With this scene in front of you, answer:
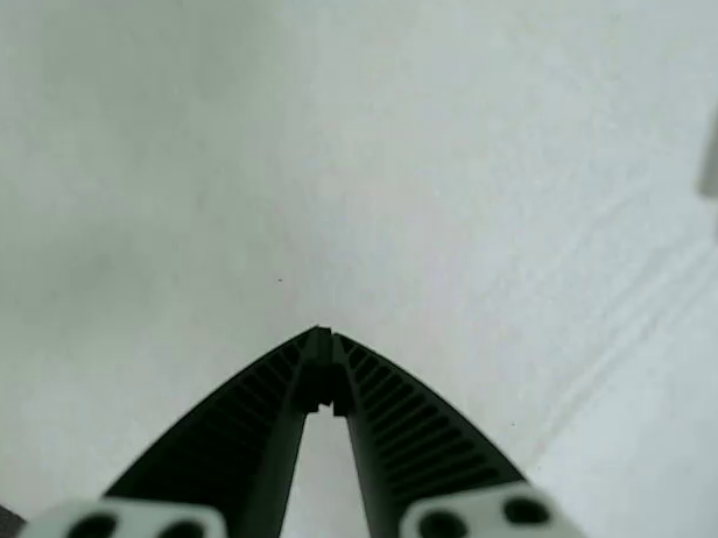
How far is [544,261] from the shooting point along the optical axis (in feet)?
0.668

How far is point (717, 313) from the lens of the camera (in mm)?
204

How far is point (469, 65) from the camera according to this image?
190mm

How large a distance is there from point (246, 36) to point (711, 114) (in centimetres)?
16.9

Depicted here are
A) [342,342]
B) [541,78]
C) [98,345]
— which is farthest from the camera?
[98,345]

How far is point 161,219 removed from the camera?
0.209 m

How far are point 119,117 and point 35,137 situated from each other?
3.5 centimetres

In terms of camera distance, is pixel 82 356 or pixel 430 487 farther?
pixel 82 356

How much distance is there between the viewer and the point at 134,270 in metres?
0.215

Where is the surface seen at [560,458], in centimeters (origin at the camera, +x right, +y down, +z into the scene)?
(8.4, 7.9, 22.2)

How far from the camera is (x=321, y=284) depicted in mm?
211

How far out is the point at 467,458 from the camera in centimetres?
8.8

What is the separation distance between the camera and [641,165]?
7.60 inches

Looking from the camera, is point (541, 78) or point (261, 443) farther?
point (541, 78)

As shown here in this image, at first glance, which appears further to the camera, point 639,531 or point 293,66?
point 639,531

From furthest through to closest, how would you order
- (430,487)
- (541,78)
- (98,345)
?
1. (98,345)
2. (541,78)
3. (430,487)

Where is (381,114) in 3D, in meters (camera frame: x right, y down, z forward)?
(0.008, -0.057, 0.195)

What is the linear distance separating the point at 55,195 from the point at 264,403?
15.8cm

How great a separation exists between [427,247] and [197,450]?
134mm

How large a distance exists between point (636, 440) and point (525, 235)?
9.9 cm

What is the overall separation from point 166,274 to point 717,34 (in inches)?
8.71

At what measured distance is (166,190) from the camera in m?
0.207

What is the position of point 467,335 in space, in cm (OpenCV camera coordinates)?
(4.4, 2.7, 21.2)
